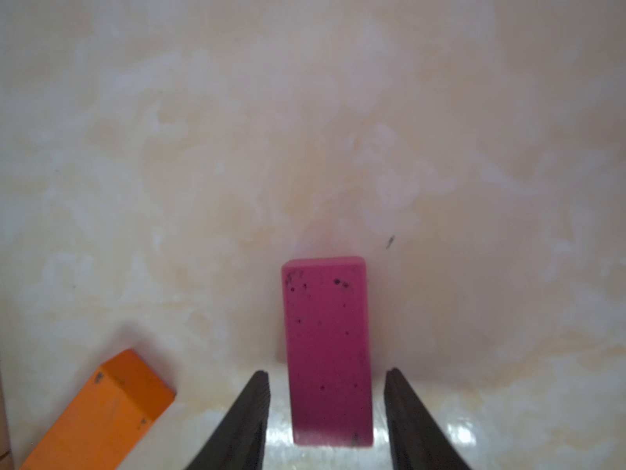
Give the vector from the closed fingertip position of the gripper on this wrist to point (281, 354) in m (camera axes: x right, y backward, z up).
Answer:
(-0.017, -0.013, 0.006)

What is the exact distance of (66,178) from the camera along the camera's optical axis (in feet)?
0.377

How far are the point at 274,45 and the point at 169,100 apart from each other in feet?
0.152

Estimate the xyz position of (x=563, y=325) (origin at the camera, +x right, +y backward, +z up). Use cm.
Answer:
(9.1, -9.2, -3.1)

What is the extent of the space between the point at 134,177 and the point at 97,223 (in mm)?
25

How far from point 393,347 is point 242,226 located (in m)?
0.074

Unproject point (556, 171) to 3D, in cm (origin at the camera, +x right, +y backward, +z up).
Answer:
(8.5, -8.9, 2.1)

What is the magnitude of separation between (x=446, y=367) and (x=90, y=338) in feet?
0.492

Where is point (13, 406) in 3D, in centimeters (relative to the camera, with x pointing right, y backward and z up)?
(-13.7, -12.5, -7.3)

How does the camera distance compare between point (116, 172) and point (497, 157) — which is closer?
point (497, 157)

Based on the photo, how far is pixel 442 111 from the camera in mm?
93

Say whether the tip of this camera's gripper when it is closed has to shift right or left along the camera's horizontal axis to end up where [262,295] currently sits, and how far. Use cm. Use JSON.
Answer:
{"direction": "left", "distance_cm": 2.4}

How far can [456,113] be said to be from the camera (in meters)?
0.092

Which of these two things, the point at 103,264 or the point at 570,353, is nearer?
the point at 570,353

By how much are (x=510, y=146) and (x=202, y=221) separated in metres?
0.118

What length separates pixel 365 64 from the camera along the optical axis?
96mm

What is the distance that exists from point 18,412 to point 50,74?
141mm

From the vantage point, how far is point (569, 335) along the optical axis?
9.2cm

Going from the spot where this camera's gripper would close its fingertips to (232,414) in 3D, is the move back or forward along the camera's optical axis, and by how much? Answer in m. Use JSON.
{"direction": "back", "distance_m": 0.020}

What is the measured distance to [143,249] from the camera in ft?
0.369

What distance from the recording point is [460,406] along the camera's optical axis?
99 millimetres

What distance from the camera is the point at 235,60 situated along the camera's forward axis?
0.102m

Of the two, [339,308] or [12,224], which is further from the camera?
[12,224]

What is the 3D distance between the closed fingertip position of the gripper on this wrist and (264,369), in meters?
0.028

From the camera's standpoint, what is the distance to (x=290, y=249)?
0.104 m
